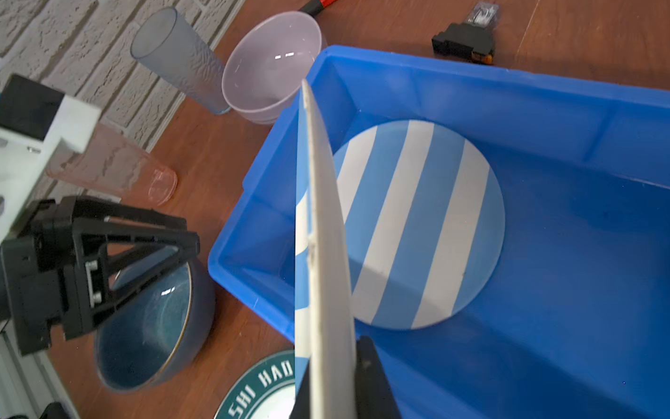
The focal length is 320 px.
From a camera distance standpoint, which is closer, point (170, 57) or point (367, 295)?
point (367, 295)

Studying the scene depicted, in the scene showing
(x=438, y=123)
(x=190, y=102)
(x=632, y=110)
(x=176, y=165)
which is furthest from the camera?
(x=190, y=102)

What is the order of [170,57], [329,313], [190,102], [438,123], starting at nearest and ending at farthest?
[329,313]
[438,123]
[170,57]
[190,102]

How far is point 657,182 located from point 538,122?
0.339 feet

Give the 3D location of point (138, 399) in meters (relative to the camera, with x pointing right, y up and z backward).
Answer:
(-0.236, -0.212, -0.415)

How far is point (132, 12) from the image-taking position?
0.54 m

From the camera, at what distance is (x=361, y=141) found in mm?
367

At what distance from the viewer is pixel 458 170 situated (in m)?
0.31

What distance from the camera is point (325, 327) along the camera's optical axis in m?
0.08

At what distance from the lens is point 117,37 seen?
1.773ft

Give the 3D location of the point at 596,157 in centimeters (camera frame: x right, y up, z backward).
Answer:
(21.8, 4.1, -25.5)

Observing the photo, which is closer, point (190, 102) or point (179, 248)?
point (179, 248)

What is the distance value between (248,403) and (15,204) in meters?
0.24

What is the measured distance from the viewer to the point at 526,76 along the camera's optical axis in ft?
0.75

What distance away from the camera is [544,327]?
0.26 meters

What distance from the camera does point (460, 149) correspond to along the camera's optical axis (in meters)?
0.32

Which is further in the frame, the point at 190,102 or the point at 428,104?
the point at 190,102

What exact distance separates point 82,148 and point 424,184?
0.28 meters

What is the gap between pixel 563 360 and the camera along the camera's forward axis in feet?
0.82

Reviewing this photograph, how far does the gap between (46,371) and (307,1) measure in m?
0.67

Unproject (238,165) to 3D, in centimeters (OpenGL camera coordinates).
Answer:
(-14.3, 6.3, -47.0)

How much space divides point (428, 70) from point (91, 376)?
0.55m

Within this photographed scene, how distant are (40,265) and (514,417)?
0.34 m
